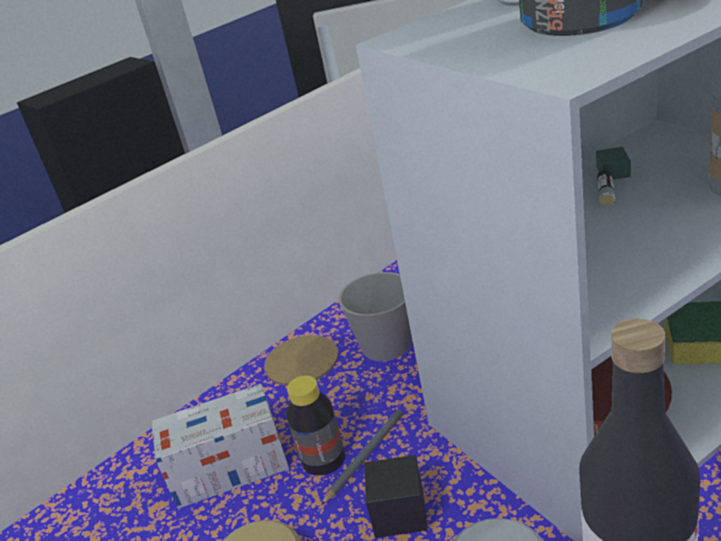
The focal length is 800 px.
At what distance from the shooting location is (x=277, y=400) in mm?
949

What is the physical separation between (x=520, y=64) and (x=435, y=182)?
12.9cm

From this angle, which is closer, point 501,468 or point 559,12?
point 559,12

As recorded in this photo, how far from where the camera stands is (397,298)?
99.6cm

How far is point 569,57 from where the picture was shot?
53.5 centimetres

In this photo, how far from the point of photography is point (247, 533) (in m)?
0.74

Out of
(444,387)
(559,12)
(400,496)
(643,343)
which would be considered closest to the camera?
(643,343)

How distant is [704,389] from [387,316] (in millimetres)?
346

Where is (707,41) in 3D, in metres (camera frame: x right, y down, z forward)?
(0.229, -0.151, 0.529)

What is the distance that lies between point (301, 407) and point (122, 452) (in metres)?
0.26

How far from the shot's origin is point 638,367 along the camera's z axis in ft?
1.52

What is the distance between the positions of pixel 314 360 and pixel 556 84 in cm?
57.3

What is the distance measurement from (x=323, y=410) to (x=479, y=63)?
39.3 centimetres

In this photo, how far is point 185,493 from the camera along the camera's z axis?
0.83 m

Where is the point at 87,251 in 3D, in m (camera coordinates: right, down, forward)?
(-0.376, -0.027, 1.102)

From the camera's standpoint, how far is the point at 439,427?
849 mm

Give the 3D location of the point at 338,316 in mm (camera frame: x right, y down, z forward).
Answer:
(-30, 61, 1072)

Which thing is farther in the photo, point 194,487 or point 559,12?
point 194,487

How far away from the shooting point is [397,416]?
34.50 inches

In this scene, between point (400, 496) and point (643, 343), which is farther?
point (400, 496)

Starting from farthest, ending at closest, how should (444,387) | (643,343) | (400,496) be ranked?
1. (444,387)
2. (400,496)
3. (643,343)

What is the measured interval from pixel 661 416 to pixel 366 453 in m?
0.41

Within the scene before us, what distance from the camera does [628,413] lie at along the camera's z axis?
0.49 m
